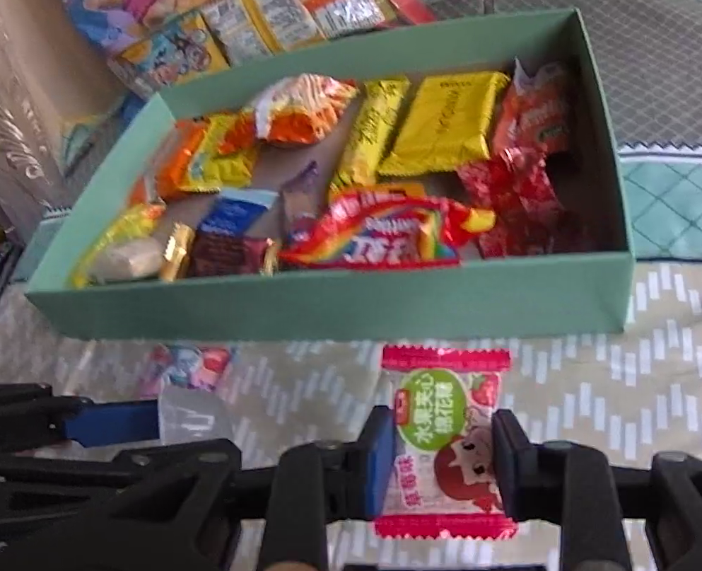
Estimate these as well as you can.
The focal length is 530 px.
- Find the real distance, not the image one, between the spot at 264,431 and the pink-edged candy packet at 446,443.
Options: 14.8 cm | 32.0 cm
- 14.8 cm
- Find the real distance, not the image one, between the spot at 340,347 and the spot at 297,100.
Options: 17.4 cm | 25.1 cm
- 17.4 cm
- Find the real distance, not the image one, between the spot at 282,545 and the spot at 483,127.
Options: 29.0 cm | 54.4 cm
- 29.0 cm
